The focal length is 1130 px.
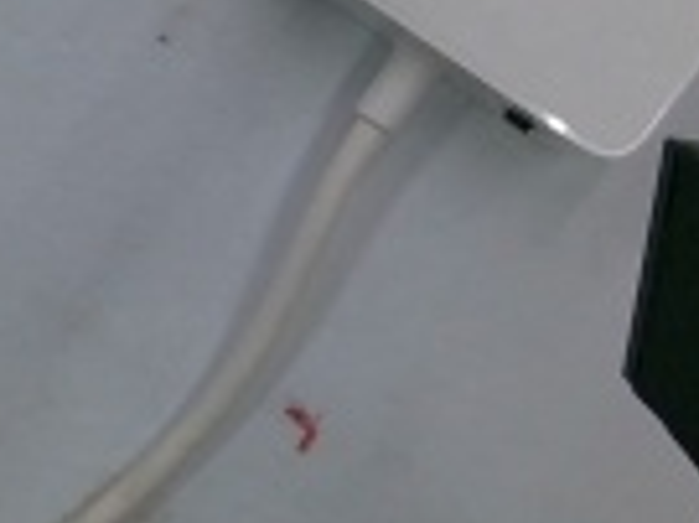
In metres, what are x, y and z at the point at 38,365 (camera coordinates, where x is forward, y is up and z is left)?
(0.252, -0.024, 0.071)

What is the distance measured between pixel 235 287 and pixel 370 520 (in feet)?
0.205

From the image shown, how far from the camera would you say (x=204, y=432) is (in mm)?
256

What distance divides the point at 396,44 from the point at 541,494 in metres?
0.109

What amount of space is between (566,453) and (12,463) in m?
0.126

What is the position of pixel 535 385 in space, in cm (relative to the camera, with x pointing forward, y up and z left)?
(26.8, -2.8, -4.0)

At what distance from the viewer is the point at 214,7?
24.4cm

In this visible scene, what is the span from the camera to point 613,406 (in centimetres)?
27.1

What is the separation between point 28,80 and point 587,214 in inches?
5.01

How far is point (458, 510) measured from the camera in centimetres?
27.0

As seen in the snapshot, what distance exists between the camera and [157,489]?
0.854ft

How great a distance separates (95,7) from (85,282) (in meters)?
0.062

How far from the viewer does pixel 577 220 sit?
26.3cm

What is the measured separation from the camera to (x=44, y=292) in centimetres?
24.9

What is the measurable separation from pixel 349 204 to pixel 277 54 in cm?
3.7

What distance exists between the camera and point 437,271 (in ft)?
0.854

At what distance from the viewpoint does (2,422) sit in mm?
253

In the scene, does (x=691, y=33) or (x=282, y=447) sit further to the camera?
(x=282, y=447)

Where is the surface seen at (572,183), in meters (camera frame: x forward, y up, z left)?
(0.261, 0.017, -0.047)
